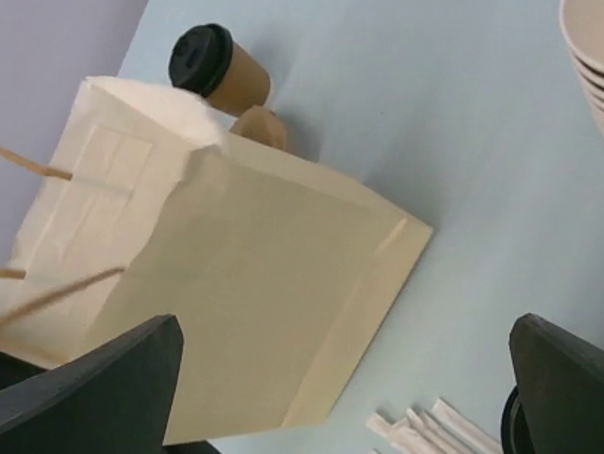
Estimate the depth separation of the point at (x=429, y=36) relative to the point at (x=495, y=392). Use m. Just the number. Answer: 0.140
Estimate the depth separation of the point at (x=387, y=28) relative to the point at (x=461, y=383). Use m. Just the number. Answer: 0.158
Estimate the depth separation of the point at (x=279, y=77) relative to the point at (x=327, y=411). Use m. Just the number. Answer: 0.179
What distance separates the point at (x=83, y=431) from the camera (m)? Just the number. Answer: 0.097
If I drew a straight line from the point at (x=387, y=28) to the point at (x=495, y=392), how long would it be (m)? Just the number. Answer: 0.384
